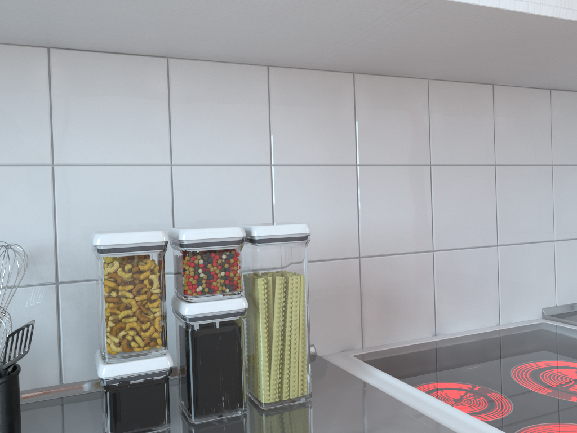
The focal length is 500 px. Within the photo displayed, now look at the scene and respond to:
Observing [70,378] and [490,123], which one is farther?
[490,123]

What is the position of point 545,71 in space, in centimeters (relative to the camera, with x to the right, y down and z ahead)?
(57, -29, 105)

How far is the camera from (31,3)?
0.62m

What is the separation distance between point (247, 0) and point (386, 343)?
0.72 m

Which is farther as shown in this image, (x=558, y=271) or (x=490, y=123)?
(x=558, y=271)

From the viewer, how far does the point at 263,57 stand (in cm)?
88

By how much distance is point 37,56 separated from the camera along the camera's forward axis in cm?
78

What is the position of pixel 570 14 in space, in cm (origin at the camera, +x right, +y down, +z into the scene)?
(44, -29, 74)

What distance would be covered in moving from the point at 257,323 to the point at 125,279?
195 mm

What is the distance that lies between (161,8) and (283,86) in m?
0.34

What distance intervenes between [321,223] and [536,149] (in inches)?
24.1

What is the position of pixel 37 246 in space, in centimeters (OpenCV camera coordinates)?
(-37, 5, 78)

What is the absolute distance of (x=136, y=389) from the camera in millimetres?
632

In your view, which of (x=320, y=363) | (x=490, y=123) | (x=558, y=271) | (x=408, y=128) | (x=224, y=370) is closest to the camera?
(x=224, y=370)

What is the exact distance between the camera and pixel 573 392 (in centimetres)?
73

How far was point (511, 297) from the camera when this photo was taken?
117 cm

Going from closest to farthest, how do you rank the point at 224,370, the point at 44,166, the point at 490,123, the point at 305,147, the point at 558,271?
the point at 224,370 → the point at 44,166 → the point at 305,147 → the point at 490,123 → the point at 558,271

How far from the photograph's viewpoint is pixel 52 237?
0.79m

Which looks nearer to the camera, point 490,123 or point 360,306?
point 360,306

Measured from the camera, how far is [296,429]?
641 mm

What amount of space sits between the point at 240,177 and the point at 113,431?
461 millimetres

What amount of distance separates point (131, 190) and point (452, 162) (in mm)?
691

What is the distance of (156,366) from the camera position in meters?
0.64
